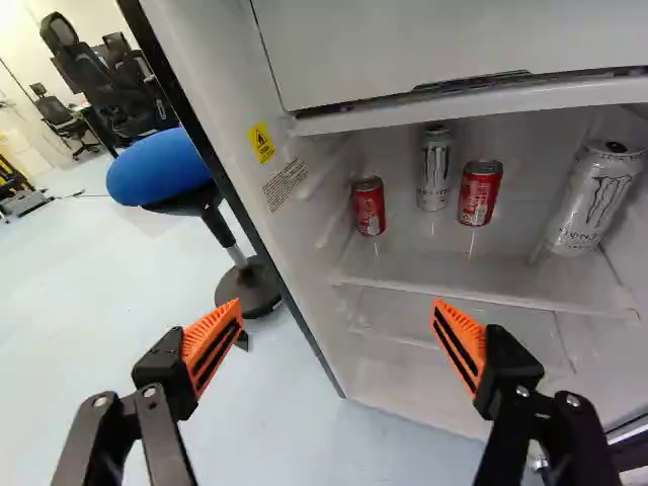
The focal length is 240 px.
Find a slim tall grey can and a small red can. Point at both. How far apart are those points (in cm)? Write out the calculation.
Slim tall grey can: at (434, 167), depth: about 42.9 cm
Small red can: at (370, 208), depth: about 42.9 cm
Gap across the image: about 13.5 cm
Depth gap = 42.9 - 42.9 = 0.0 cm
Straight-line distance = sqrt(gap across the image^2 + depth gap^2) = sqrt(13.5^2 + 0.0^2) = 13.5 cm
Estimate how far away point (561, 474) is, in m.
0.09
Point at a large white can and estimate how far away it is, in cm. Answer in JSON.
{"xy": [596, 197], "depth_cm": 28.4}
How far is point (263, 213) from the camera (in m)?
0.25
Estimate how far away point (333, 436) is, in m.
0.58
